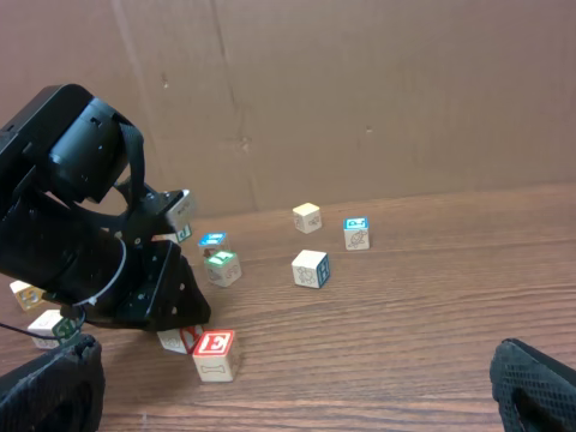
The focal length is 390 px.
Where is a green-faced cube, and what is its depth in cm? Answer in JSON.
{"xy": [222, 263], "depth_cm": 45.5}
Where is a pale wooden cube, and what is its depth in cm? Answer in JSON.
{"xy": [217, 352], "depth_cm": 32.5}
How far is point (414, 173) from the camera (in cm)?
59.5
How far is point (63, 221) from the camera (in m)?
0.27
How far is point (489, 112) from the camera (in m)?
0.55
